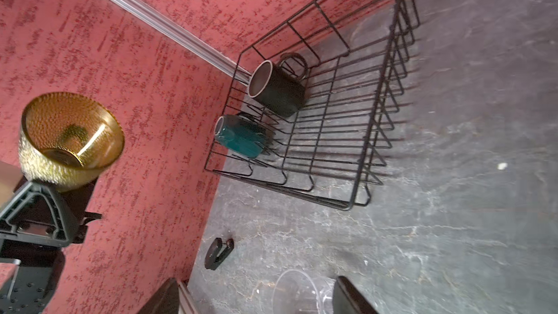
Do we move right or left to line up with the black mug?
right
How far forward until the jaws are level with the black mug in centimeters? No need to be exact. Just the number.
41
